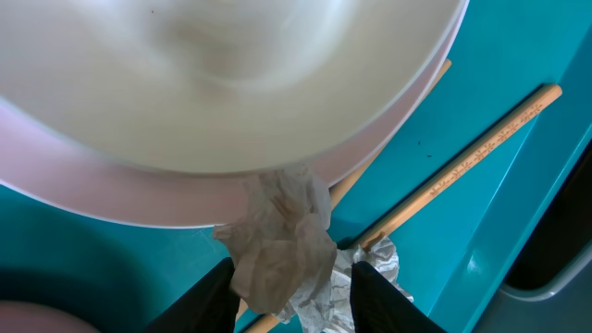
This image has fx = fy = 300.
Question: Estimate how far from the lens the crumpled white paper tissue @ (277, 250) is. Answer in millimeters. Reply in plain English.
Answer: Seen from the camera, the crumpled white paper tissue @ (277, 250) lies at a depth of 82 millimeters.

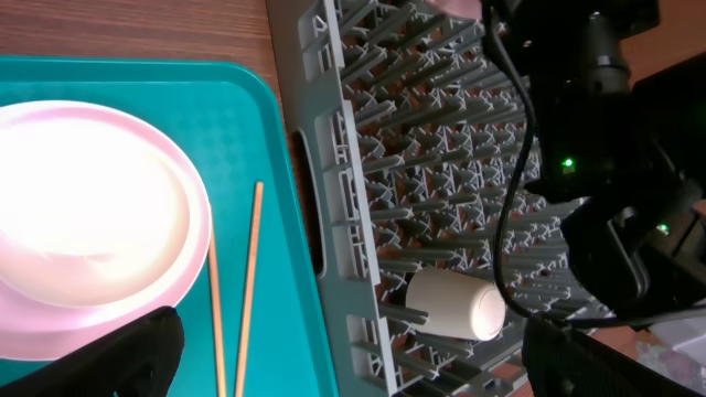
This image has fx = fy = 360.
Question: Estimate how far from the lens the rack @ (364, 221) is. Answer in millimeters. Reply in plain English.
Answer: Seen from the camera, the rack @ (364, 221) lies at a depth of 305 millimeters.

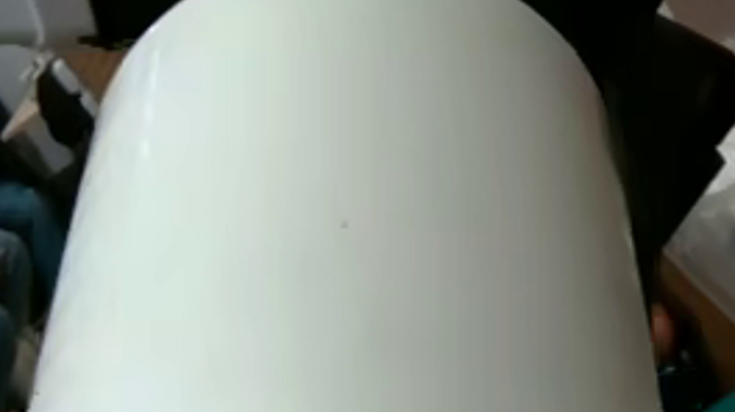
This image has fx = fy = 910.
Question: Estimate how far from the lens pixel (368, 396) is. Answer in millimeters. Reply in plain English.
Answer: Seen from the camera, pixel (368, 396) lies at a depth of 67 millimeters.

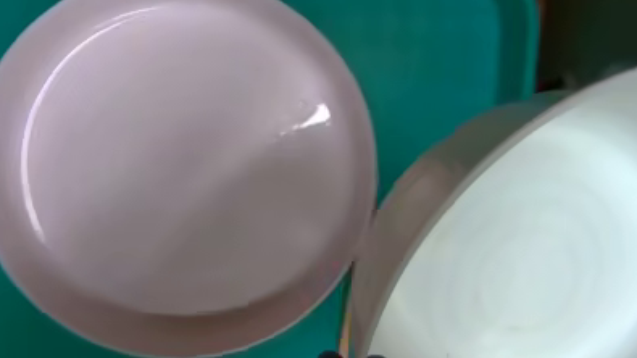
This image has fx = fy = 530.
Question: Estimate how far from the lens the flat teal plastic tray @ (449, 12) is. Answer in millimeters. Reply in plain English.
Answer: Seen from the camera, the flat teal plastic tray @ (449, 12) lies at a depth of 284 millimeters.

